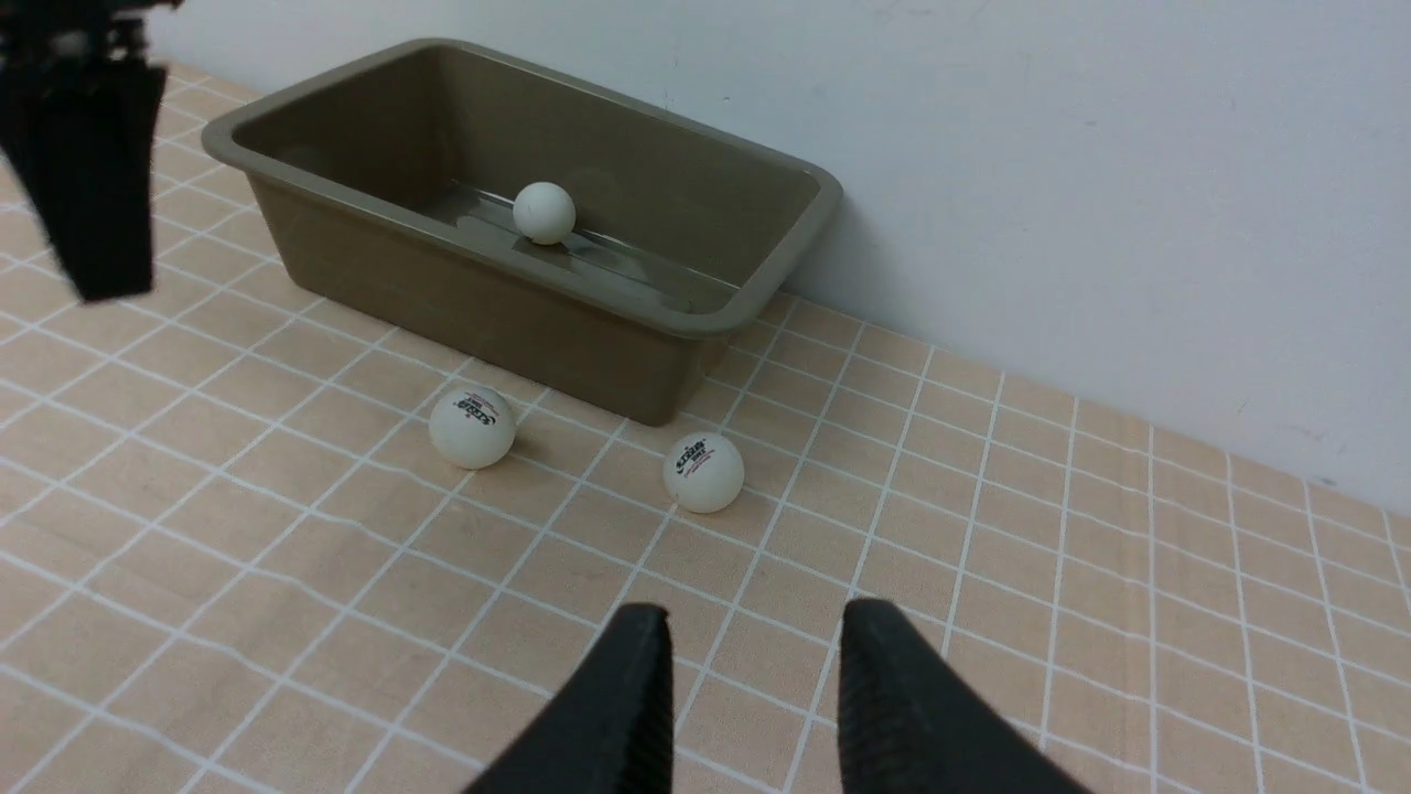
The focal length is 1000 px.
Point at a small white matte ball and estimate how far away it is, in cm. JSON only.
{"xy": [702, 467], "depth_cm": 47.3}
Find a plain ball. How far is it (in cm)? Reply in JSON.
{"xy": [546, 216], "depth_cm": 64.2}
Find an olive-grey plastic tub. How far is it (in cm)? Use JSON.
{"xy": [389, 152], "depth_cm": 64.7}
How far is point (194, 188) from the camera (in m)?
0.639
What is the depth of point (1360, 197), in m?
0.536
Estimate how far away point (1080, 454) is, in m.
0.604
